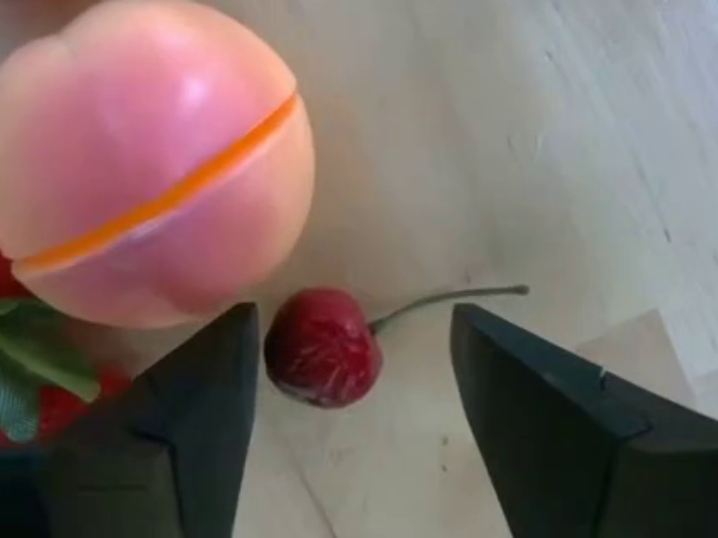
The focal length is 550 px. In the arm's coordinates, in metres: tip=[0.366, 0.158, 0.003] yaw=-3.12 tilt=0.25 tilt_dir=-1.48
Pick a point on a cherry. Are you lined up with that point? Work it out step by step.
Cherry: at (323, 345)
Going straight down, the gripper lands at: (368, 325)
Gap right in the picture ≈ -0.009 m
Gap up in the picture ≈ -0.002 m
Picture right, in the arm's axes = (cos(yaw), sin(yaw)) = (cos(-3.12), sin(-3.12)) = (-1.000, -0.022)
Picture up, in the arm's axes = (-sin(yaw), cos(yaw)) = (0.022, -1.000)
Move = gap right × picture right + gap up × picture up = -0.009 × (-1.000, -0.022) + (-0.002) × (0.022, -1.000) = (0.009, 0.002) m
Goal = tip + move = (0.366, 0.158) + (0.009, 0.002) = (0.375, 0.160) m
Distance to move = √(0.009² + 0.002²) = 0.009 m
Lined up (within 0.02 m)? 0.009 < 0.02, so yes
